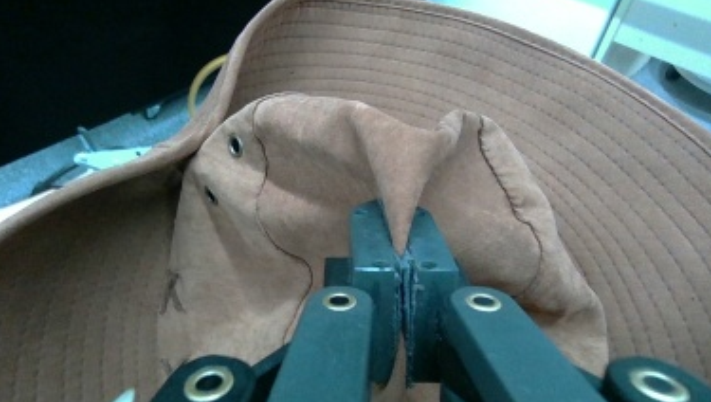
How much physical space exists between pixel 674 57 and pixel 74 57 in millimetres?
1804

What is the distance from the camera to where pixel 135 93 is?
4.742 ft

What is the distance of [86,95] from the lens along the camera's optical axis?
132.5 cm

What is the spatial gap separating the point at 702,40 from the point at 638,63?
0.54 meters

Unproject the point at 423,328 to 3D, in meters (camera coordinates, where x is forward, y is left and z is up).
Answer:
(0.082, -0.014, -0.026)

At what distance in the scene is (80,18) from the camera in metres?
1.17

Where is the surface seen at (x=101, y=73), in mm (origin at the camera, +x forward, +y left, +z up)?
(1312, 817, 412)

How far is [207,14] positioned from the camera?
1431mm

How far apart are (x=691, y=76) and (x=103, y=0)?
6.940 ft

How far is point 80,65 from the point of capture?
1.25 m

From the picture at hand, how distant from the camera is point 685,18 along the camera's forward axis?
1184 millimetres

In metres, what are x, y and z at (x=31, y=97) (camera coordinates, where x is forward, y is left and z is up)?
(1.213, 0.968, 0.309)

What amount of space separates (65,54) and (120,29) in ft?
0.57

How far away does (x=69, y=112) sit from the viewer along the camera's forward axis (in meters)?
1.32

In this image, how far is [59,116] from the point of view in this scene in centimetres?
131.4

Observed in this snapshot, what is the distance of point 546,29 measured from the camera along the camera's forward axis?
4.723 ft

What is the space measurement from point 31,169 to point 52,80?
12.89 inches
